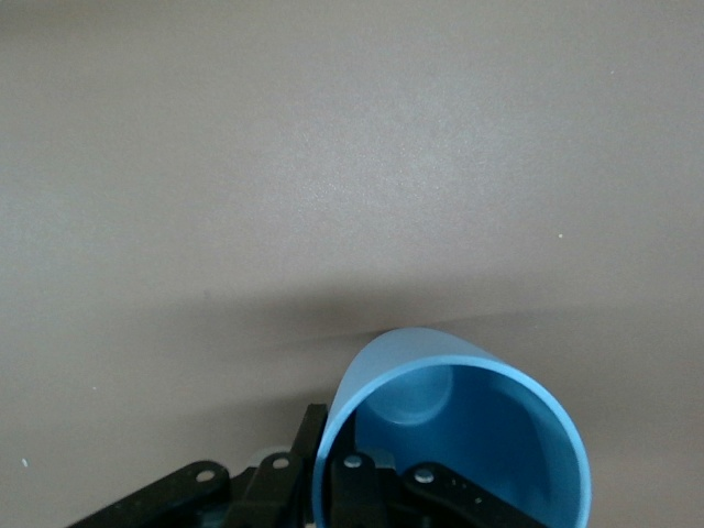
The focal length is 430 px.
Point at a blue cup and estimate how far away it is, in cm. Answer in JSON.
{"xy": [477, 422], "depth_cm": 18.5}
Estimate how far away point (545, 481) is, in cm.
14.1
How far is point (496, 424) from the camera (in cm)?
17.4
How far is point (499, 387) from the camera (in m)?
0.17
